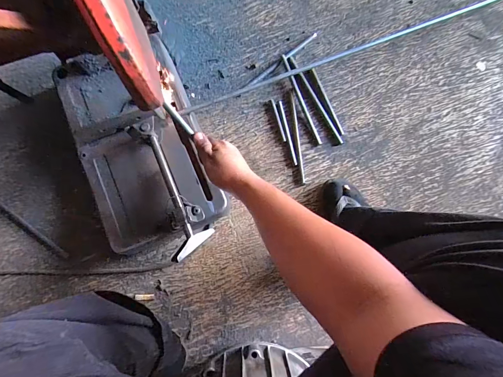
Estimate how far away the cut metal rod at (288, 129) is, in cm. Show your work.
Edge pixels: (279, 100), (295, 166)
Real size ≈ 16.5 cm
Size in the image = √((295 - 279)² + (166 - 100)²) = 68 px
Focal length ≈ 280 px
Distance = focal length × real size / size in the image = 280 × 16.5 / 68 = 67.9 cm
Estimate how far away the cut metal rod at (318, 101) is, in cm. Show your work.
Edge pixels: (290, 58), (342, 143)
Real size ≈ 24.8 cm
Size in the image = √((342 - 290)² + (143 - 58)²) = 100 px
Distance = focal length × real size / size in the image = 280 × 24.8 / 100 = 69.4 cm
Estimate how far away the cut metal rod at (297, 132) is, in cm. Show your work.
Edge pixels: (291, 91), (303, 184)
Real size ≈ 23.0 cm
Size in the image = √((303 - 291)² + (184 - 91)²) = 94 px
Distance = focal length × real size / size in the image = 280 × 23.0 / 94 = 68.5 cm
